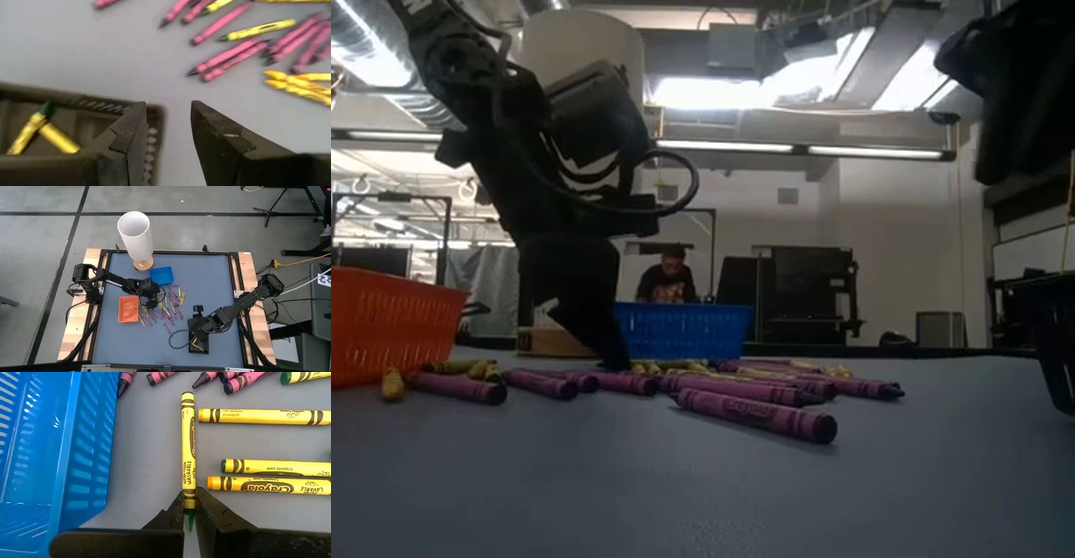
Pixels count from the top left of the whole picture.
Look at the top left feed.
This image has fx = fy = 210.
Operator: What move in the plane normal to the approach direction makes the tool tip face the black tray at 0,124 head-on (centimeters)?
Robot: 14.4cm to the left, 5.0cm down.
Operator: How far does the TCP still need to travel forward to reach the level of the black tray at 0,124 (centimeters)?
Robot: 6.7cm.
